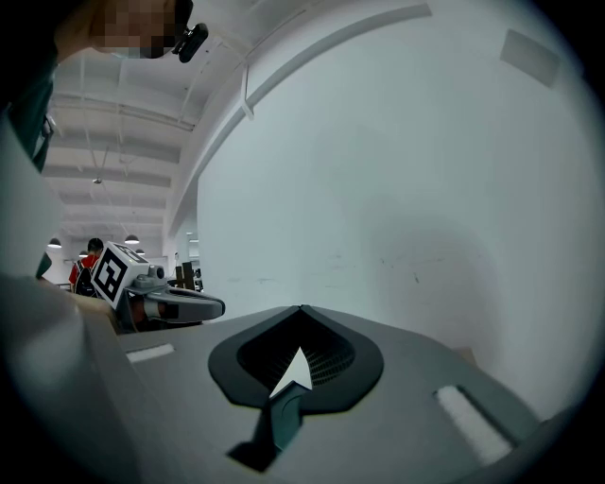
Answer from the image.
- Pick the farther one: pixel (276, 280) or pixel (208, 165). Tell me briefly.
- Pixel (208, 165), I'd say.
- Depth reading at pixel (354, 164) in inches? Tell me briefly.
- Roughly 15.1 inches from the viewpoint.
- Estimate how far from the lens pixel (308, 223) is. Report lengths in inches. Tell me briefly.
- Estimated at 19.0 inches.
- Is pixel (398, 226) less than 17 inches from the camera? Write 1 for yes and 0 for no.
- 1
